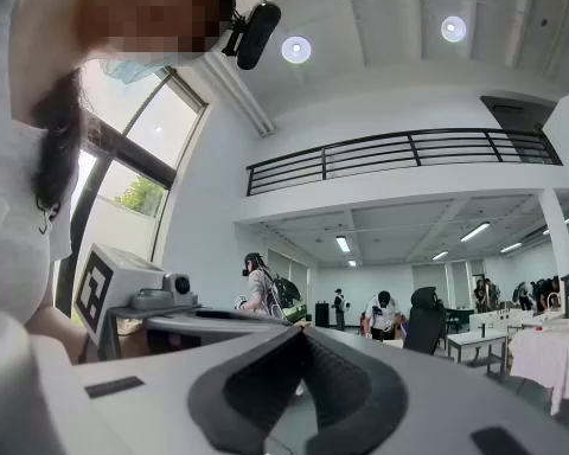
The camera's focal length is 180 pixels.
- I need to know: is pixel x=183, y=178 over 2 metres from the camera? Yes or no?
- Yes.
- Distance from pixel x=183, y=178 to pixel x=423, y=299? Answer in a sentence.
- In the real scene, pixel x=423, y=299 and pixel x=183, y=178 are separated by 3.13 metres, point to point.
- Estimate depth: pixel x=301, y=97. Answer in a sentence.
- The range from the camera to pixel x=301, y=97 is 3.65 metres.
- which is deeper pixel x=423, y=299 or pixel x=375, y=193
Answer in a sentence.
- Comparing how far pixel x=423, y=299 and pixel x=375, y=193 are from the camera, the farther is pixel x=375, y=193.
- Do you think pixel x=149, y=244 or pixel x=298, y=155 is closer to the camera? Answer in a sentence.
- Between pixel x=298, y=155 and pixel x=149, y=244, the nearer to the camera turns out to be pixel x=149, y=244.
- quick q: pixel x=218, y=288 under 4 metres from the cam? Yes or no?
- Yes.
